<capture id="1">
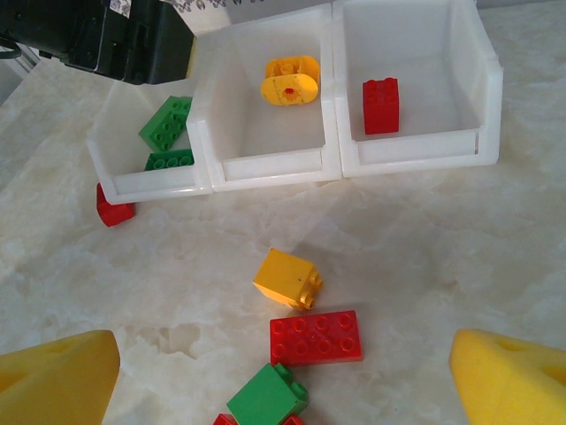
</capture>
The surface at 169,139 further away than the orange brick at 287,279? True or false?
True.
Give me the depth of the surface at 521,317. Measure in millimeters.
About 233 millimetres.
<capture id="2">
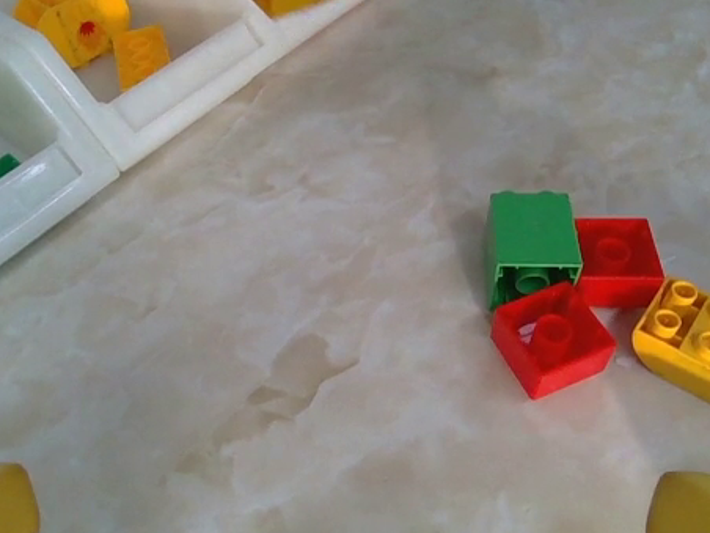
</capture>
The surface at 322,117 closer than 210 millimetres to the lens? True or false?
False.
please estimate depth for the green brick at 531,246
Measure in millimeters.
About 239 millimetres.
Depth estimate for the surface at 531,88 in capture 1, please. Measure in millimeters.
About 326 millimetres.
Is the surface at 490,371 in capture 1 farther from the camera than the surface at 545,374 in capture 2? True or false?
False.
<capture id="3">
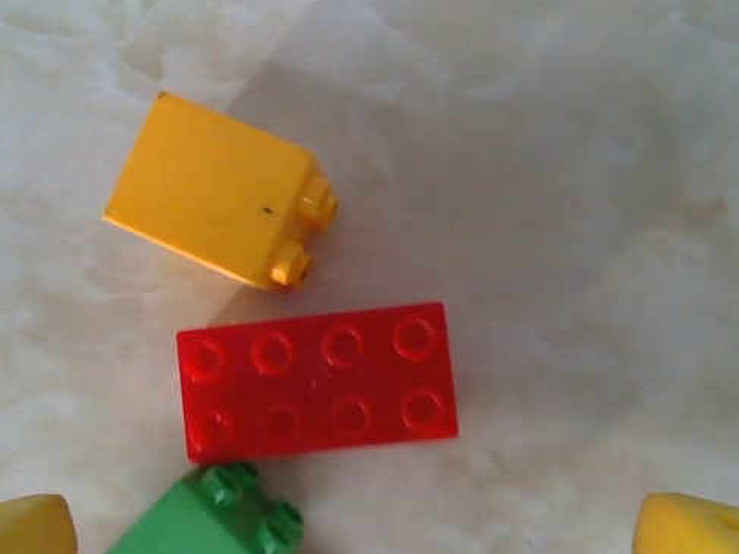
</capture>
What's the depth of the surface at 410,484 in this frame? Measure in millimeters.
About 152 millimetres.
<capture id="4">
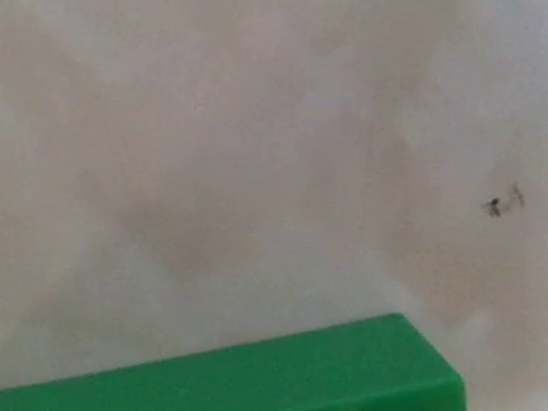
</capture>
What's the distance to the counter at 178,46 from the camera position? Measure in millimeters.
About 85 millimetres.
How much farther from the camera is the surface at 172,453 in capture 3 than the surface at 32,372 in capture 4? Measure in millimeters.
65 millimetres.
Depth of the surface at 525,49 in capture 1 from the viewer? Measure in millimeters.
About 352 millimetres.
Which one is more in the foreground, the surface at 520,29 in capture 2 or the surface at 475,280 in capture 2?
The surface at 475,280 in capture 2.
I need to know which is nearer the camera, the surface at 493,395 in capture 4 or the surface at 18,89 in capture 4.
The surface at 18,89 in capture 4.
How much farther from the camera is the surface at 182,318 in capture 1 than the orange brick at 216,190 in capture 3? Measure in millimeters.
171 millimetres.
